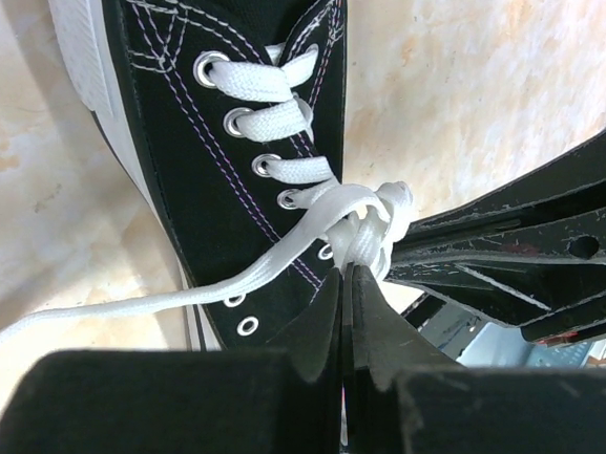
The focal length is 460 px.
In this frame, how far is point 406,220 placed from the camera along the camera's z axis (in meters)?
0.160

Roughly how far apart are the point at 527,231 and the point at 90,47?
0.470 ft

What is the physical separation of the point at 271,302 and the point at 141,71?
98 millimetres

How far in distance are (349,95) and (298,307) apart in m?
0.102

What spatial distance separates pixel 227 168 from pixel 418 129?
0.165m

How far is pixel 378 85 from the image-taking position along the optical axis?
0.740ft

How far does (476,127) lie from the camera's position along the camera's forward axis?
322mm

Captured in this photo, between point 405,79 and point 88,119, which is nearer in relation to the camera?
point 88,119

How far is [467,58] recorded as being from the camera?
27.5cm

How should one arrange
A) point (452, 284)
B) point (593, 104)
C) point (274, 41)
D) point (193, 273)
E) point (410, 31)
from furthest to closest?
point (593, 104)
point (410, 31)
point (452, 284)
point (193, 273)
point (274, 41)

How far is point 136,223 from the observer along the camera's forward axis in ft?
0.544

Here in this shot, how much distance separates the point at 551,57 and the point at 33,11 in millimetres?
390

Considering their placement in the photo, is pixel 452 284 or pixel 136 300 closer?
pixel 136 300

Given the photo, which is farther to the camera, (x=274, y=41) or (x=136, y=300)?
(x=136, y=300)

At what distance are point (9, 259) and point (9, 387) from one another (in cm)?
4.8

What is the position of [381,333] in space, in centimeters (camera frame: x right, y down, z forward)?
(1.6, 2.1, 8.9)

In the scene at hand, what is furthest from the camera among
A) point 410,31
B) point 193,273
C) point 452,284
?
point 410,31

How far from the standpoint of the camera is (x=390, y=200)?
0.503ft

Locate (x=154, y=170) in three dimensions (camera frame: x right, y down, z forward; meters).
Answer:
(-0.041, -0.016, 0.131)

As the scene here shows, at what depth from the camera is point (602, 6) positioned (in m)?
0.410

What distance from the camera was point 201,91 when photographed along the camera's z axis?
0.119 metres

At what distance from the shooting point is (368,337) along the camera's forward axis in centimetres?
8.8

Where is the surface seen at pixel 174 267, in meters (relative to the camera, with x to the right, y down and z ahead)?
(-0.050, 0.016, 0.185)
